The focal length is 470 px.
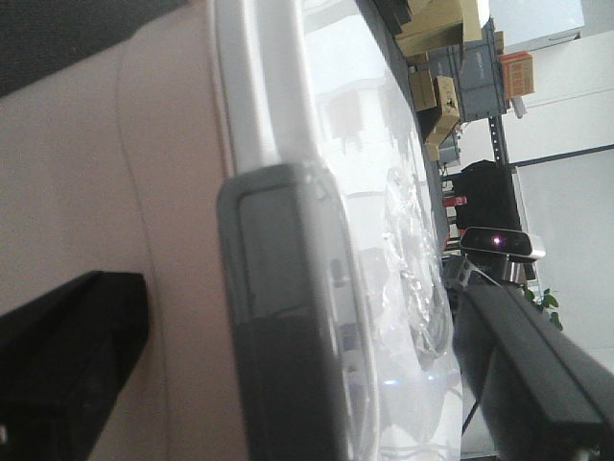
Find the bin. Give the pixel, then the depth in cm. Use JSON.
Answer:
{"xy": [164, 174], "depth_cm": 10.5}

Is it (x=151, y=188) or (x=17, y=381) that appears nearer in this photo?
(x=17, y=381)

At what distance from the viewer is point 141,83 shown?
0.356 feet

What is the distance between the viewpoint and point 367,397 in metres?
0.104

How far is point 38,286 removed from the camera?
127 millimetres

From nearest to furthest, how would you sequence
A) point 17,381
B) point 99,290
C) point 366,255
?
1. point 17,381
2. point 99,290
3. point 366,255

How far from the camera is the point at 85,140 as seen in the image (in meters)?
0.116

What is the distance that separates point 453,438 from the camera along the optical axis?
21.4 centimetres

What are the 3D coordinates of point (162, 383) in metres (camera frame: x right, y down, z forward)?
(-0.028, 0.036, 0.099)

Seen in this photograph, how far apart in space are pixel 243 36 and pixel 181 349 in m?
0.066

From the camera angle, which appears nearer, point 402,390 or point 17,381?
point 17,381

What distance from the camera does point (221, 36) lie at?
0.099 metres

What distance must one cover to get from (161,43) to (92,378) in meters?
0.072

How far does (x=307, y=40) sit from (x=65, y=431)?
9.3 cm

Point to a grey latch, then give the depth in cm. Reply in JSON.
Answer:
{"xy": [289, 337], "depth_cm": 7.1}

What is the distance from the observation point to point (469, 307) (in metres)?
0.096

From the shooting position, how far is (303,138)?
0.328 feet

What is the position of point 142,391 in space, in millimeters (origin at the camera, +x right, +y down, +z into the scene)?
(-33, 39, 101)

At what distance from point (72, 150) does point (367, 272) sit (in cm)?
8.9
